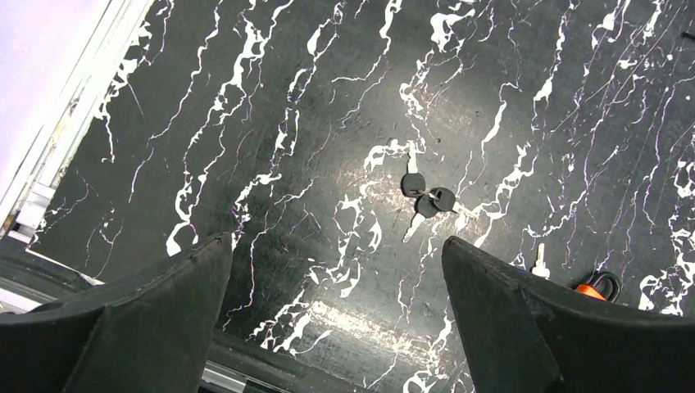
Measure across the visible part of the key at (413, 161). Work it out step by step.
Physical size ≈ 5.3 cm
Endpoints: (413, 142), (413, 196)
Size in the image = 196 − 142 = 54 px
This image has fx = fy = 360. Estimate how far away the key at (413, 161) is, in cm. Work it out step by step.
Depth = focal length × physical size ÷ size in the image = 360 × 5.3 ÷ 54 = 35.3 cm
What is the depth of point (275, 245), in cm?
32.8
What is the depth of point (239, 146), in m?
0.328
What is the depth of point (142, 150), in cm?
31.8
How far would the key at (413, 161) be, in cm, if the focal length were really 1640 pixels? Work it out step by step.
Depth = focal length × physical size ÷ size in the image = 1640 × 5.3 ÷ 54 = 161.0 cm
